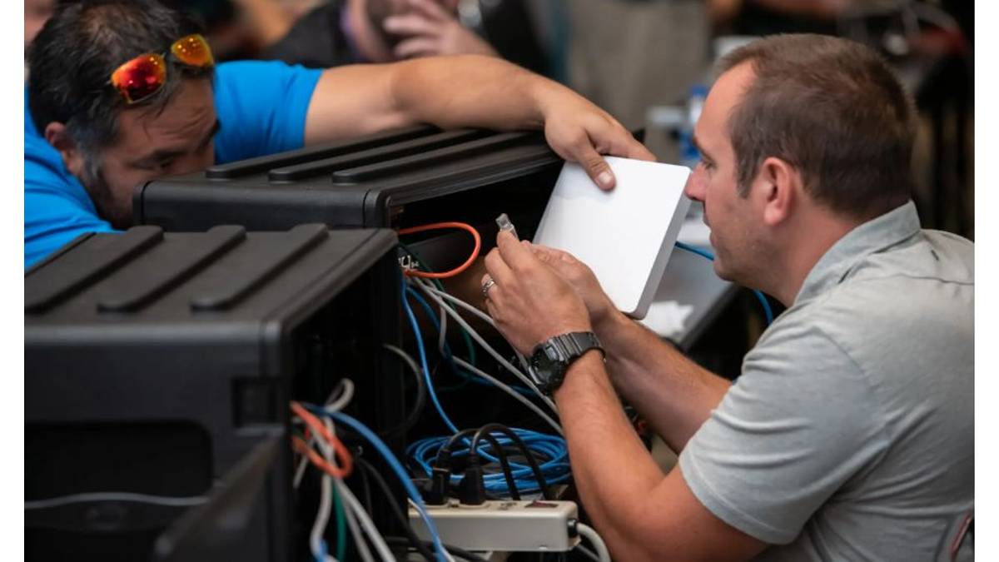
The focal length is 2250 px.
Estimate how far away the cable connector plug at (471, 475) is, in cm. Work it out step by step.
Endpoints: (470, 452), (476, 505)
True span: about 4.9 cm
Span in the image = sqrt((476 - 470)^2 + (505 - 452)^2) = 53 px
Distance from the camera = focal length * true span / span in the image = 2250 * 4.9 / 53 = 208.0 cm
